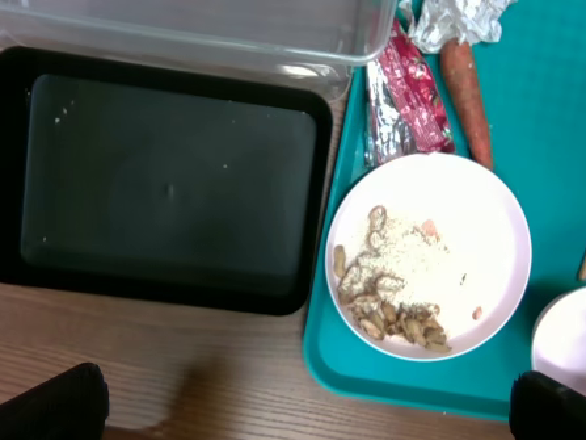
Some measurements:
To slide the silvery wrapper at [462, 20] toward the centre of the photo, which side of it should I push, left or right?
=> right
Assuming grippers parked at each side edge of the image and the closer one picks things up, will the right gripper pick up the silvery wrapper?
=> yes
